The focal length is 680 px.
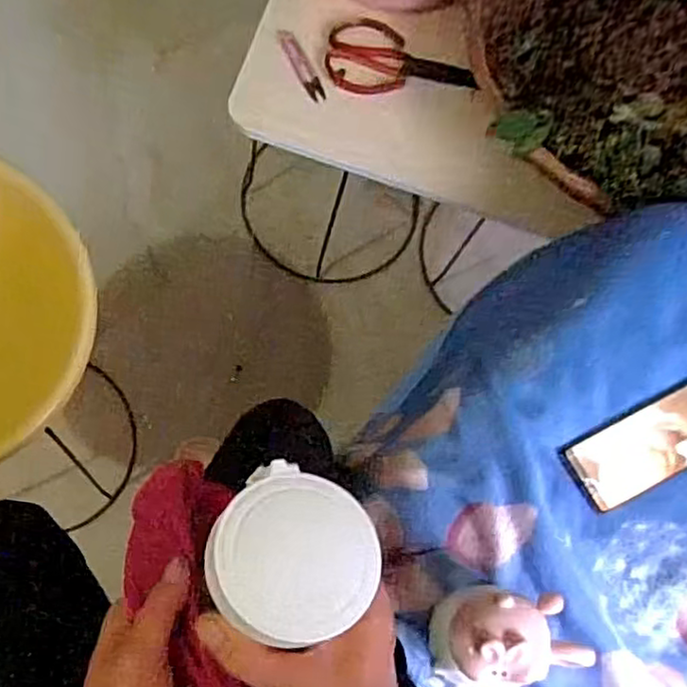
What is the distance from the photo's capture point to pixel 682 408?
0.726 metres

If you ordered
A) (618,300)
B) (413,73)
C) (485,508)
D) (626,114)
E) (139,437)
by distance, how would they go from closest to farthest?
(485,508)
(618,300)
(626,114)
(413,73)
(139,437)

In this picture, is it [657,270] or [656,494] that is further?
[657,270]

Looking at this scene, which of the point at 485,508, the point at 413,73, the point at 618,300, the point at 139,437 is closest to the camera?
the point at 485,508

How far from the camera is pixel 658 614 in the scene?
0.647 metres

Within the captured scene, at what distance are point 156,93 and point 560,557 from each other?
1.165 meters

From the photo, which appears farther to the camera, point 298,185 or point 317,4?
point 298,185

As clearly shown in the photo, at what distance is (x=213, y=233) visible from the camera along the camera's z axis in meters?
1.371

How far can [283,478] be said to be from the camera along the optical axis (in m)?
0.288

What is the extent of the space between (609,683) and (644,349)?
33.1cm

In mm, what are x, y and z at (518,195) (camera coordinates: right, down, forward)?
(200, -160, 918)

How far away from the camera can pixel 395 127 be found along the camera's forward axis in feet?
3.140

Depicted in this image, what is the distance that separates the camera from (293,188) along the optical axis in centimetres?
135.2

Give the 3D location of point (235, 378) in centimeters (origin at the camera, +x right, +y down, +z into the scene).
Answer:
(-20.9, 7.5, 129.9)

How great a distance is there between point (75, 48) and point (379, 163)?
837 mm

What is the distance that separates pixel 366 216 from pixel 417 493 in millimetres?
805

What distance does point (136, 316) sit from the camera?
1.294m

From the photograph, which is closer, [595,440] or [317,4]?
[595,440]

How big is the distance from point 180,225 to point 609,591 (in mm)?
1029

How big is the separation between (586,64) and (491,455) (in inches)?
19.19

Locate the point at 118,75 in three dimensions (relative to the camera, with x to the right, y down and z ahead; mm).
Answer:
(-449, -498, 1435)

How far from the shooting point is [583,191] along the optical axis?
88.8cm

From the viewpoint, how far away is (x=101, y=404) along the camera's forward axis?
48.69 inches
